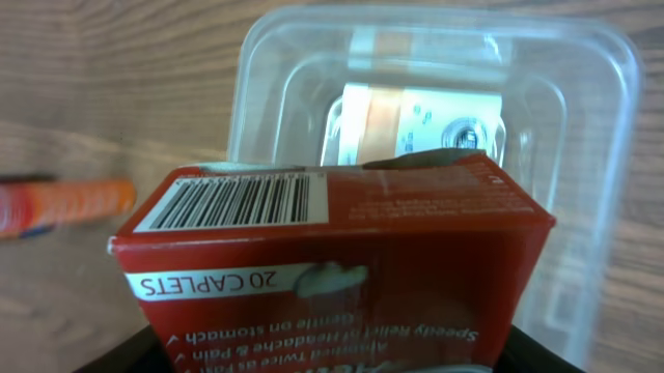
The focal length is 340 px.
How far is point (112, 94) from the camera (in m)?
0.268
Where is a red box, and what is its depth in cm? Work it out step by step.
Pixel: (312, 269)
Endpoints: (123, 267), (535, 262)
Apparent size = sqrt((535 - 123)^2 + (267 - 262)^2) = 412 px
Actual size: about 6.6 cm
Depth = focal length * actual size / apparent size = 340 * 6.6 / 412 = 5.4 cm
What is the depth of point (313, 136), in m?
0.227
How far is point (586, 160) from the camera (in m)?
0.190
